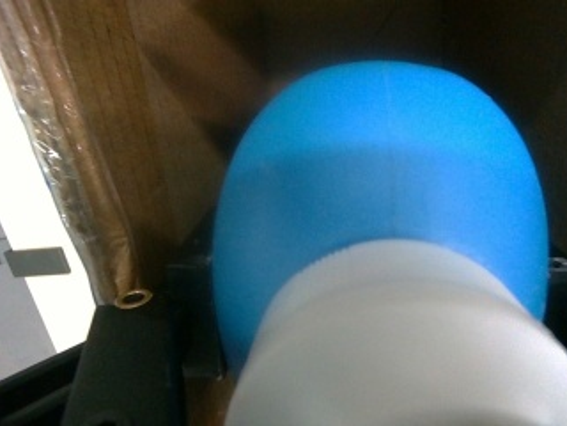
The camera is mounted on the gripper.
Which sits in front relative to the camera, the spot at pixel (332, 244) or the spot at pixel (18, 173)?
spot at pixel (332, 244)
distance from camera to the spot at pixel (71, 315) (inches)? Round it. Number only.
12
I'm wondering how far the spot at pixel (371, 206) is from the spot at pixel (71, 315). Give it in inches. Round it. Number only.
12
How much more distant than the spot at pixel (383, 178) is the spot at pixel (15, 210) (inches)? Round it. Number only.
8
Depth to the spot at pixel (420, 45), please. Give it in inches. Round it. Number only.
7
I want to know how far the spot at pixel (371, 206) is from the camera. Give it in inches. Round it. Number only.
3
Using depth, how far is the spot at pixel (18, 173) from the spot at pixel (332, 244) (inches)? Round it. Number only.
11
